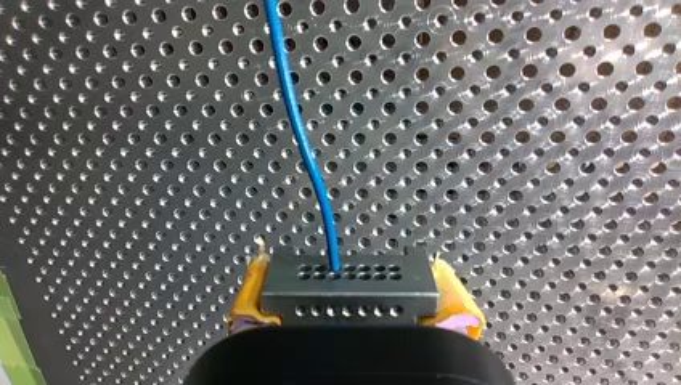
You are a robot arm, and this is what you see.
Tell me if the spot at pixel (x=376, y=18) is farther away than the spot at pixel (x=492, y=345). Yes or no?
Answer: No.
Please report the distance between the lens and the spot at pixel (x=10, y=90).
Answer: 34.2 centimetres.
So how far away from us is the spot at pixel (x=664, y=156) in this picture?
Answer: 28.8 centimetres.
